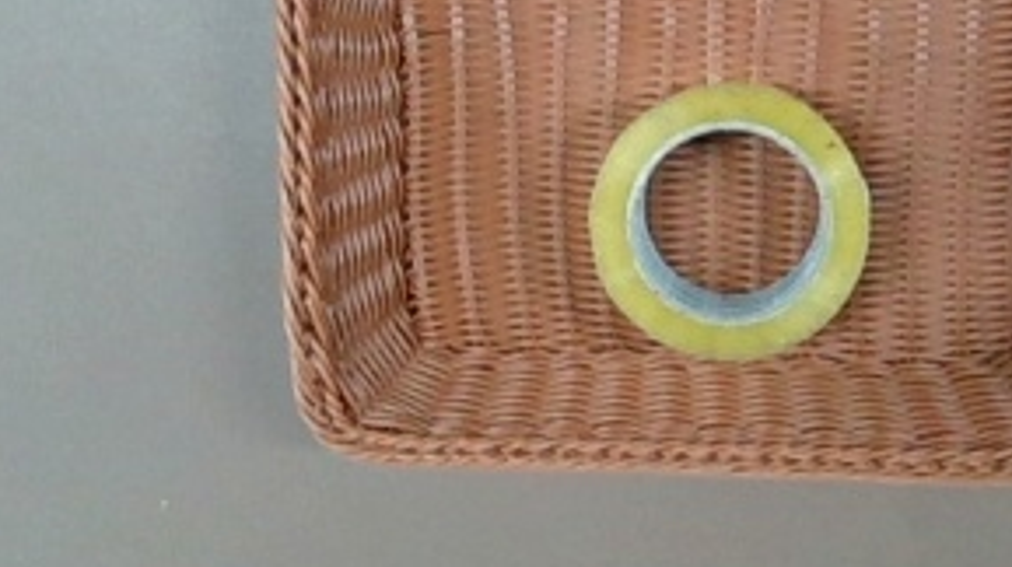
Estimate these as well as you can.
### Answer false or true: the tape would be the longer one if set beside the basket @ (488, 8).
false

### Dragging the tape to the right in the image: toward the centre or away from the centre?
away from the centre

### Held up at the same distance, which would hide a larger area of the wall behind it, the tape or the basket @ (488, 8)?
the basket

